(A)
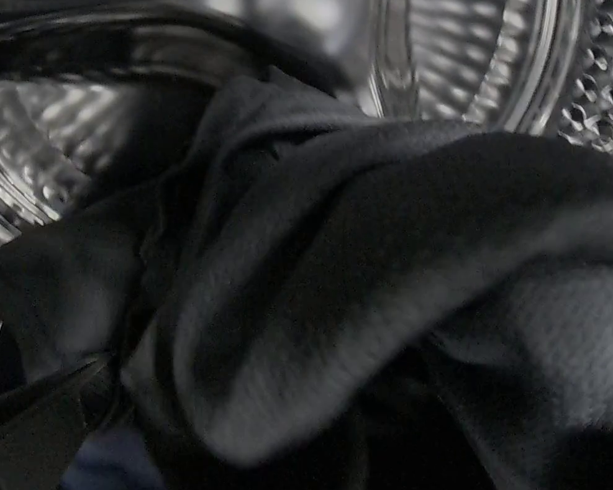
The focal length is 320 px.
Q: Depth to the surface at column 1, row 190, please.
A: 17.6 cm
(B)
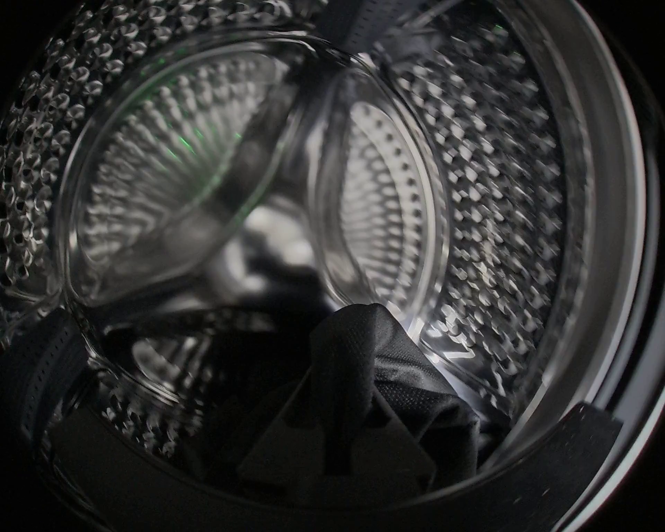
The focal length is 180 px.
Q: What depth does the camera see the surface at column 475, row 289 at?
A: 21.7 cm
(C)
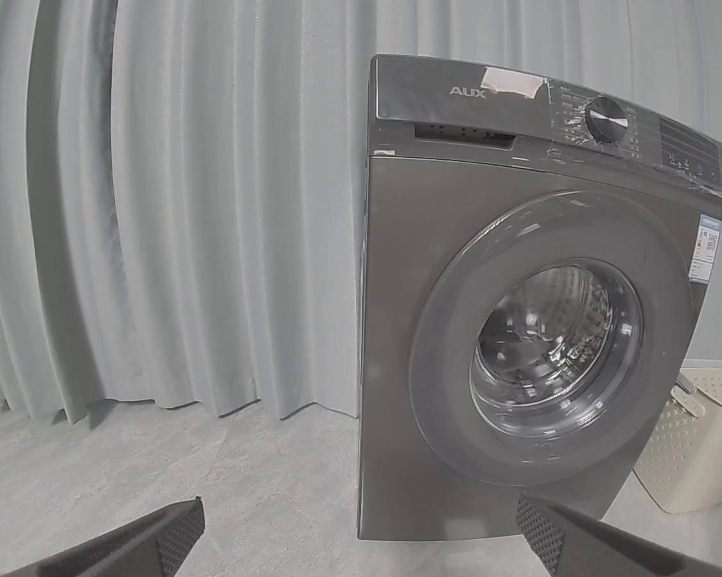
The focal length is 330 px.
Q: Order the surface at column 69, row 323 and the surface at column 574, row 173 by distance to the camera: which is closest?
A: the surface at column 574, row 173
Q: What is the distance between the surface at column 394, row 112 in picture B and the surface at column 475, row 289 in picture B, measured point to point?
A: 27.4 cm
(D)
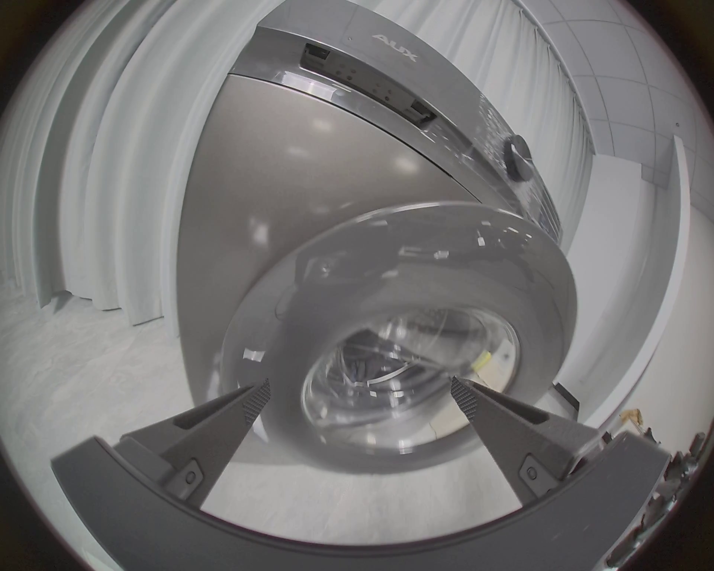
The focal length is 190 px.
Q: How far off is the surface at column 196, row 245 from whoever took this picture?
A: 13.4 cm
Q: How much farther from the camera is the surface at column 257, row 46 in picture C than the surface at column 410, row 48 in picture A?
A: 55.2 cm
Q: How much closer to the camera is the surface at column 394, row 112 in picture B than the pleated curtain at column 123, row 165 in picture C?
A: 59.2 cm
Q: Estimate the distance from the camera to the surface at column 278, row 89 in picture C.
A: 79.0 cm
